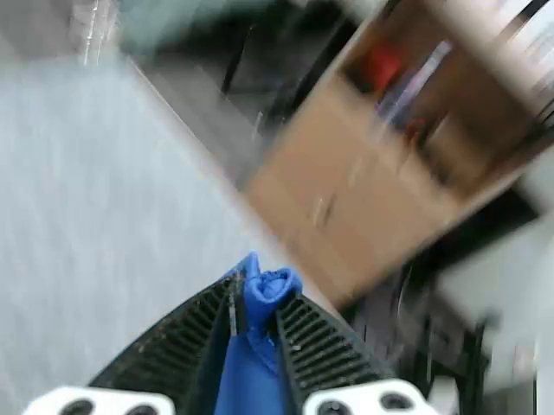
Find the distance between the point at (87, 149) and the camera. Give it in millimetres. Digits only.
450
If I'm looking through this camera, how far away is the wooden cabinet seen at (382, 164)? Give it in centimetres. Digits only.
113.0
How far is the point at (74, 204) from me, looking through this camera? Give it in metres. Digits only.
0.409
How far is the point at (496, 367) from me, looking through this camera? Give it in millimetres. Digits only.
1466
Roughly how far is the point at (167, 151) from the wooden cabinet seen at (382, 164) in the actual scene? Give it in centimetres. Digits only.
77.5
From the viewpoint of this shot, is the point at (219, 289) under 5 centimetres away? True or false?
false
